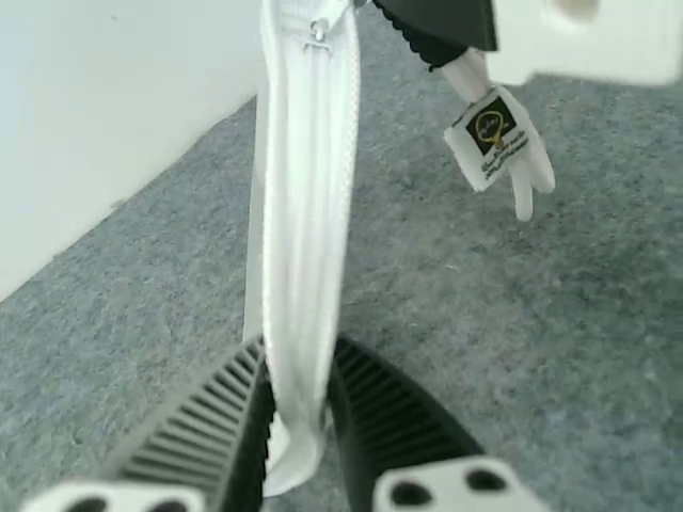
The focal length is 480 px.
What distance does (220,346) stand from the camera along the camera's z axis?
0.927ft

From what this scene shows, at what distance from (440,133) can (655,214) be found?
5.32 inches

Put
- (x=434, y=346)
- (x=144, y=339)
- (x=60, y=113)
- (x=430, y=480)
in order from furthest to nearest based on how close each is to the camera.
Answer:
1. (x=60, y=113)
2. (x=144, y=339)
3. (x=434, y=346)
4. (x=430, y=480)

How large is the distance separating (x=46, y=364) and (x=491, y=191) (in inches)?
11.86

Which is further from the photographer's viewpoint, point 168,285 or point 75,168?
point 75,168

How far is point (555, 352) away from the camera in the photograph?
232 millimetres

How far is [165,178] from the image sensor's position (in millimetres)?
374

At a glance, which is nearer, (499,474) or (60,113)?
(499,474)

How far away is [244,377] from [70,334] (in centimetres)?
26.8

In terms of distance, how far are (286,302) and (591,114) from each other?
276mm

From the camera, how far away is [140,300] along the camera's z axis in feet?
1.04

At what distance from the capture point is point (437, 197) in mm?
297

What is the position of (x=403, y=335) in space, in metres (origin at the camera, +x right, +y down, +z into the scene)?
(0.034, 0.039, 0.256)

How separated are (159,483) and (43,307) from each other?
0.32 meters

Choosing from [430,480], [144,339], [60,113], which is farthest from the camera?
[60,113]

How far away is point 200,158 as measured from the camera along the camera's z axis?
37.5 centimetres

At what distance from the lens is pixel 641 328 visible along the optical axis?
22.8 centimetres

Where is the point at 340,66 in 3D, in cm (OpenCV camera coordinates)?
(0.0, -4.3, 10.6)

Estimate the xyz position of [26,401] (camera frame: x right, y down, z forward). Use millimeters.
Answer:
(-196, 88, 301)

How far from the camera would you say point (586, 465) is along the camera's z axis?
0.674ft

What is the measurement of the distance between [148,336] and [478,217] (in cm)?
21.4

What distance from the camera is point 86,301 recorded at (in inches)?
13.01

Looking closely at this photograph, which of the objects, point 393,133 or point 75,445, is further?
point 393,133
